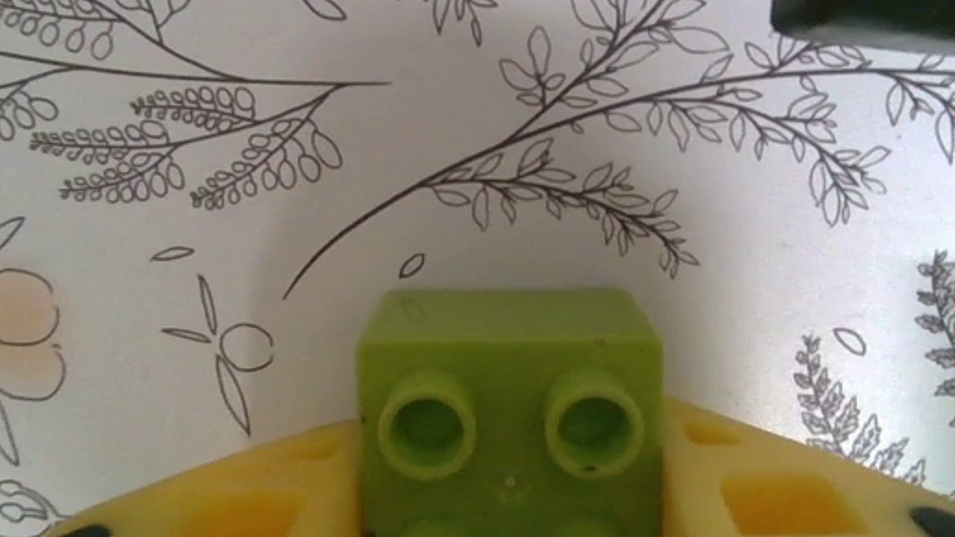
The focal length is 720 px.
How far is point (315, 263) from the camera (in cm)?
9.1
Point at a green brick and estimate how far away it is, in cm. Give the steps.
Location: (509, 439)
Opposite edges: (361, 452), (663, 452)
Apparent size = 663 − 361 = 302 px
Physical size ≈ 3.2 cm
Distance from the camera = focal length × physical size / apparent size = 720 × 3.2 / 302 = 7.6 cm
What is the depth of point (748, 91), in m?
0.090
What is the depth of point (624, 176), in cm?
9.1
